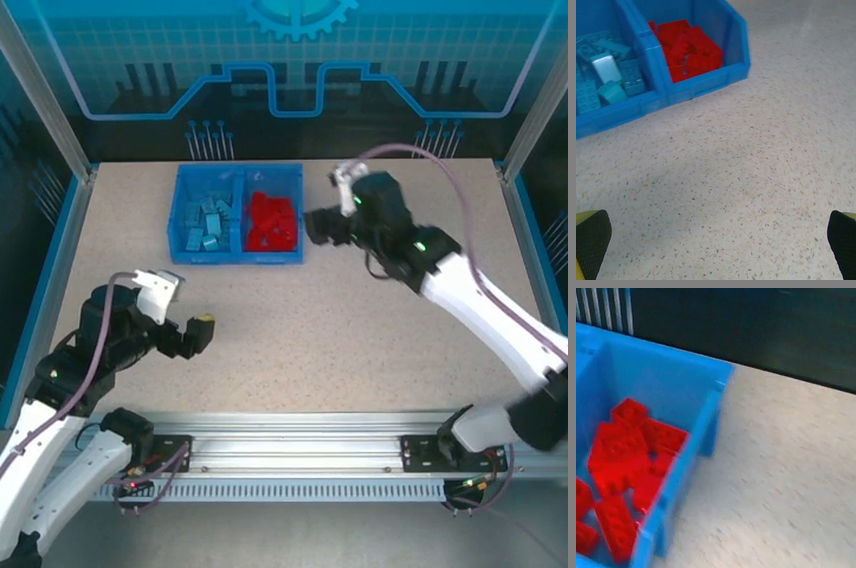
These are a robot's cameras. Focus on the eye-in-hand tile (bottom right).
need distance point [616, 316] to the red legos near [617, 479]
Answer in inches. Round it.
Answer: Approx. 12 inches
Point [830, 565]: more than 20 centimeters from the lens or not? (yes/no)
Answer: Yes
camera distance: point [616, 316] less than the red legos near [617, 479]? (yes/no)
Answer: No
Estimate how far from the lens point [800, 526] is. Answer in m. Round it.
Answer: Approx. 0.43 meters
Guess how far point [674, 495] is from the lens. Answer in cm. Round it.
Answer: Approx. 33 centimeters
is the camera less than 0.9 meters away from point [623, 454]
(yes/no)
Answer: Yes
